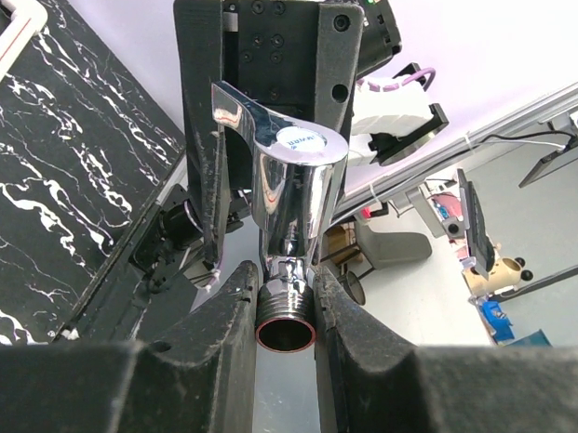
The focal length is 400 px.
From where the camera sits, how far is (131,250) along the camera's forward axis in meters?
0.532

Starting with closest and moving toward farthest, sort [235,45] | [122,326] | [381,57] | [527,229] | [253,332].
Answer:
[253,332] < [235,45] < [381,57] < [122,326] < [527,229]

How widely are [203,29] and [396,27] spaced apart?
149 millimetres

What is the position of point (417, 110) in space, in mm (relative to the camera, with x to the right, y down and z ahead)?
(150, -124, 470)

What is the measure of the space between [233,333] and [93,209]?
489 mm

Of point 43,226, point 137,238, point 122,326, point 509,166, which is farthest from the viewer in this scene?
point 509,166

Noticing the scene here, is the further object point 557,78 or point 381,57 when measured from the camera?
point 557,78

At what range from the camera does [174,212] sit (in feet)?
1.891

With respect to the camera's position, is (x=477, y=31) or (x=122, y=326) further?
(x=477, y=31)

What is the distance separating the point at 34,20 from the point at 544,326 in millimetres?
3125

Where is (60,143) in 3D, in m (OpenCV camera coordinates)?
(-0.291, -0.093, 0.511)

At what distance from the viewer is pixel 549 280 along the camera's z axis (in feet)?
9.206

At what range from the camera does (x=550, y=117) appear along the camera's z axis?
0.725m

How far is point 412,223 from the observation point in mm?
3299

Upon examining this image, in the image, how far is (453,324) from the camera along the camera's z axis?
2733 millimetres

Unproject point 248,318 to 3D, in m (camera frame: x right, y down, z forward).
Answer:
(-0.010, 0.024, 0.096)

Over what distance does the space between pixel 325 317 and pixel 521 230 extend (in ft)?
11.580

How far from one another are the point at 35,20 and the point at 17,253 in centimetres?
33.8

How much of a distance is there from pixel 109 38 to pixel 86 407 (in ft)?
2.684

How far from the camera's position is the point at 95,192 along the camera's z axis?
0.523 meters

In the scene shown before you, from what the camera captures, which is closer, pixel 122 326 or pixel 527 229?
pixel 122 326

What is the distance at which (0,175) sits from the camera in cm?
42.2

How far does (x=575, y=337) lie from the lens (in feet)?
8.314
